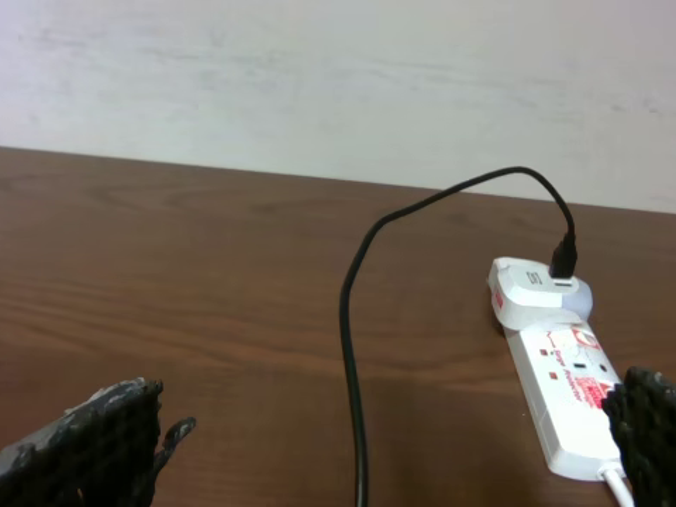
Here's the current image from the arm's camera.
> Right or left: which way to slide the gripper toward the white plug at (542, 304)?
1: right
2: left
1
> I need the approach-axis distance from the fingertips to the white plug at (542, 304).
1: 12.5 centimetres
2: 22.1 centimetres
2
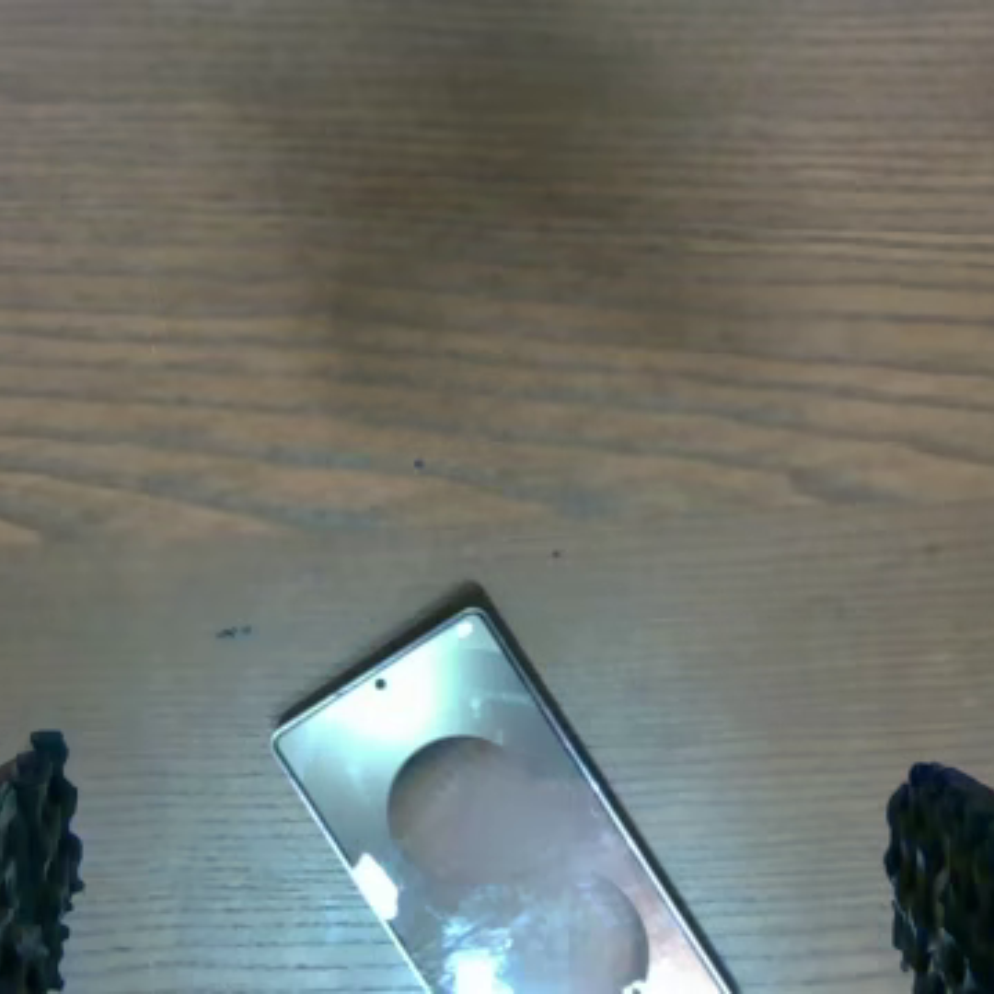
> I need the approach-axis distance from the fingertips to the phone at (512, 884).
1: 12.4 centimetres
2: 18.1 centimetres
1
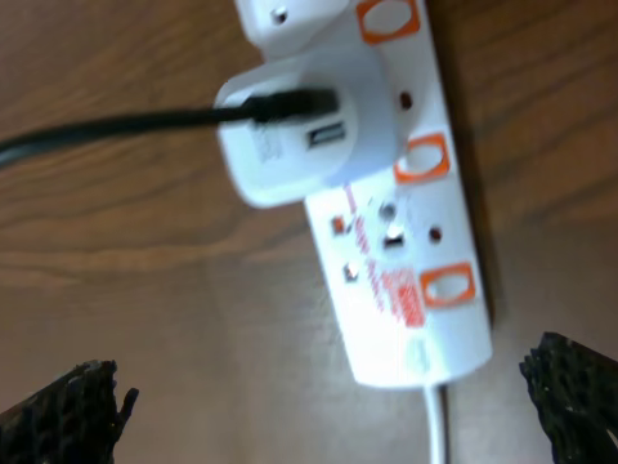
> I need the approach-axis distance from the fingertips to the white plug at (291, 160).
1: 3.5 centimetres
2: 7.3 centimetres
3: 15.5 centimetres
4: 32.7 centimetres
2
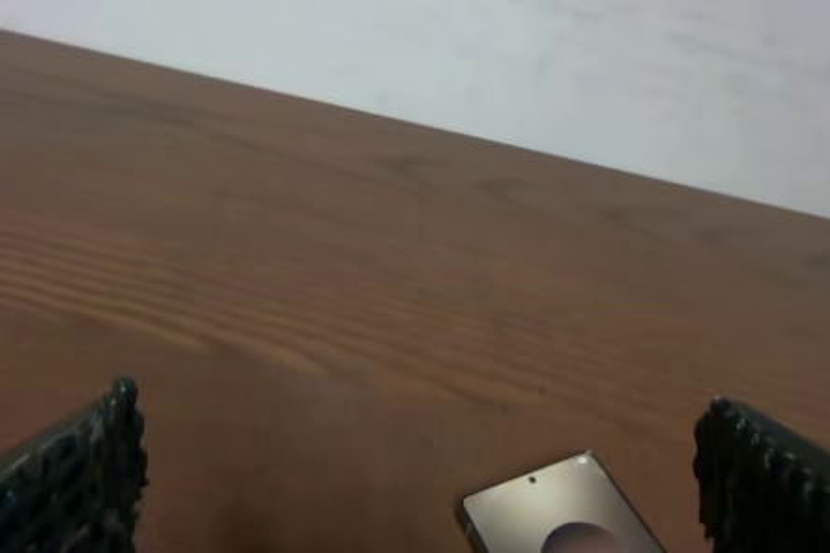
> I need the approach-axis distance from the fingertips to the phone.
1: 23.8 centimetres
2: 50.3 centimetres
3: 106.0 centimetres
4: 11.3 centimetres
4
